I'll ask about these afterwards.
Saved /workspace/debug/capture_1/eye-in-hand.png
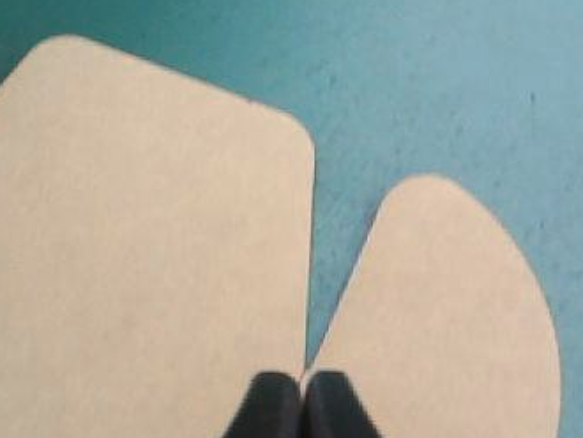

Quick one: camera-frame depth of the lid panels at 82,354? 356 mm
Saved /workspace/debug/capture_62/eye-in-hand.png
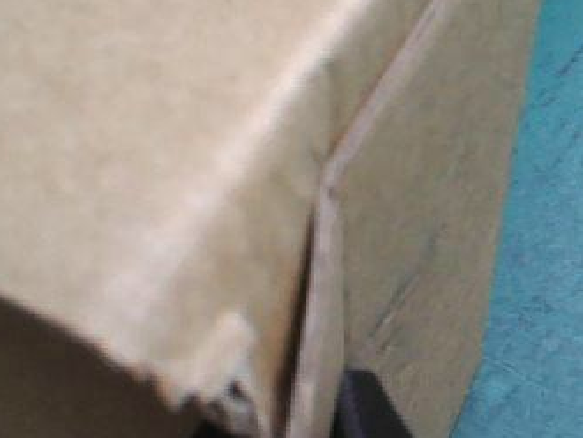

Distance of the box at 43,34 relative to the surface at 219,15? 19 mm
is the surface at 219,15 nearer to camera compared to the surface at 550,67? yes
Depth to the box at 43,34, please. 95 mm
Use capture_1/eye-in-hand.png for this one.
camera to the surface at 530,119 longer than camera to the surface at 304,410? yes
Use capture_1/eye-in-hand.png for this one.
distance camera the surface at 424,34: 379 mm
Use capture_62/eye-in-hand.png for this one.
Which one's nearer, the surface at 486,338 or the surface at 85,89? the surface at 85,89
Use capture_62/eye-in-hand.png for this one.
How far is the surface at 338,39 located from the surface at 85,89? 28 mm
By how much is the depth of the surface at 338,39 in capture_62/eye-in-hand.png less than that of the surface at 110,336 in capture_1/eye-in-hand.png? 263 mm
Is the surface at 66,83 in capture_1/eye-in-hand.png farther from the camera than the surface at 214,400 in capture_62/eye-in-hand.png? yes
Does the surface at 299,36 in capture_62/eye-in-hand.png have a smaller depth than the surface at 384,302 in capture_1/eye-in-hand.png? yes
